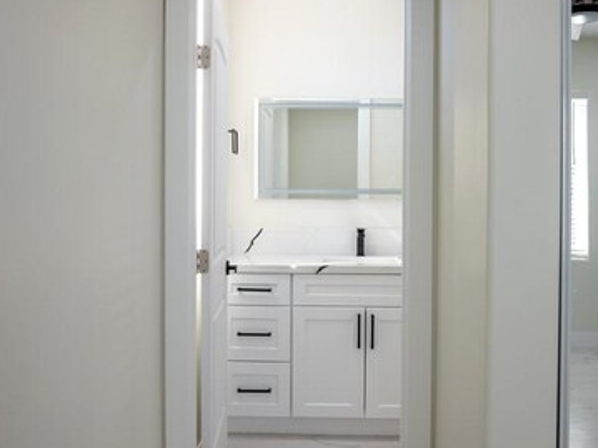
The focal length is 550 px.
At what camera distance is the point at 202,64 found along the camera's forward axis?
2123 mm

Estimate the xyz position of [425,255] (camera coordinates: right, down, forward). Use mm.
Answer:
(459, 112, 2008)

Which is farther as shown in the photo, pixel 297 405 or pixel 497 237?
pixel 297 405

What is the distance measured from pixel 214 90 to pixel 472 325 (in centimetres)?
135

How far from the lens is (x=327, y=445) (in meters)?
3.01

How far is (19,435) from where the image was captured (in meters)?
1.14

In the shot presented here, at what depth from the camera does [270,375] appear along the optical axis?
305cm

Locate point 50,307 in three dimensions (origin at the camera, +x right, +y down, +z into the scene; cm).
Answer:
(-56, 18, 125)

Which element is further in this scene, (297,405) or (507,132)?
(297,405)

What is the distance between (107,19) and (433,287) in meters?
1.39

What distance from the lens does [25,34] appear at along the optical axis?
1.12 metres

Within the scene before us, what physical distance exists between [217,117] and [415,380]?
132 centimetres

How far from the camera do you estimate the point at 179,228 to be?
6.62 feet

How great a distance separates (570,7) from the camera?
1409mm

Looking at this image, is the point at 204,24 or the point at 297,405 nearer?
the point at 204,24

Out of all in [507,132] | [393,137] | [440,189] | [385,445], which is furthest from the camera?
[393,137]

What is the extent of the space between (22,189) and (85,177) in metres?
0.28

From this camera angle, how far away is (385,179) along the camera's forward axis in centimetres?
361

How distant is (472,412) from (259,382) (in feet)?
5.53

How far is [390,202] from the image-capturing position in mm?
3633

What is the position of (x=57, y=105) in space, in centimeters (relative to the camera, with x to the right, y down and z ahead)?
(-56, -27, 127)

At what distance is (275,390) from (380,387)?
1.87ft

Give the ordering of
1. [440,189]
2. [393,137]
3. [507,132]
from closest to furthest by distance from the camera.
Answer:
1. [507,132]
2. [440,189]
3. [393,137]
